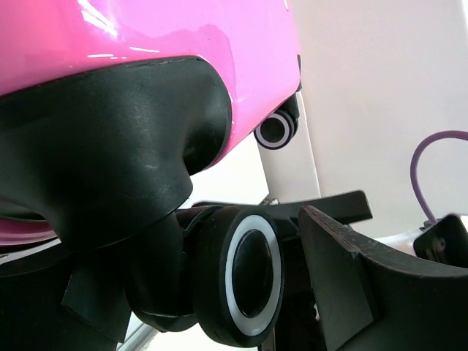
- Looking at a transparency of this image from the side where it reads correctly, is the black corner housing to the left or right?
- left
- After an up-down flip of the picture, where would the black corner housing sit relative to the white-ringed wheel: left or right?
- left
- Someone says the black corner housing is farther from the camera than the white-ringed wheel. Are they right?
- no
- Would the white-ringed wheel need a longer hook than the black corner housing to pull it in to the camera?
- yes
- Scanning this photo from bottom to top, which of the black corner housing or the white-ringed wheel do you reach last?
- the black corner housing
